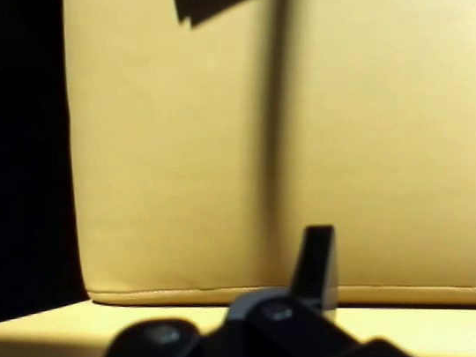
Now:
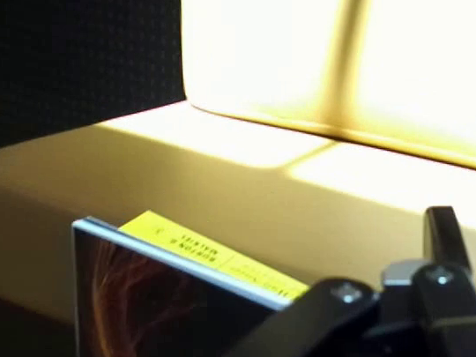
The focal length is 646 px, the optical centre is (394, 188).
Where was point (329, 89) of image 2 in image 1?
[259, 233]
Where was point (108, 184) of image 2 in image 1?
out of view
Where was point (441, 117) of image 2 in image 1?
[412, 240]
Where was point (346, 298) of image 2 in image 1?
on the gripper
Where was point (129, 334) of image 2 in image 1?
out of view
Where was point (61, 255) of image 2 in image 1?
out of view
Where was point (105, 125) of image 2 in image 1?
out of view
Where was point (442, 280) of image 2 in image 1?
on the gripper
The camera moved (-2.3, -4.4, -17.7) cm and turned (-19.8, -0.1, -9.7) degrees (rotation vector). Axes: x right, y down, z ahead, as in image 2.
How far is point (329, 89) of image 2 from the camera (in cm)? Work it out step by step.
Match in image 1: (259, 233)
Lens distortion: small
With the camera's turn undone = (259, 233) rotated by (19.8, 0.1, 9.7) degrees = (268, -19)
Disparity in y = -19 − 89 = -108 px
Pixels from centre = -19 − 188 = -207 px
Depth = (focal length × move down − pixels from centre × move ahead) ÷ disparity = (646 × (-4.4) − (-207) × (-17.7)) ÷ (-108) = (-2842.4 − 3663.9) ÷ (-108) = -6506.3 ÷ (-108) = 60.2 cm
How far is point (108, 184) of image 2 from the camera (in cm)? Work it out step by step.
Match in image 1: out of view, so can't triangulate
Depth by eye ≈ 48.0 cm
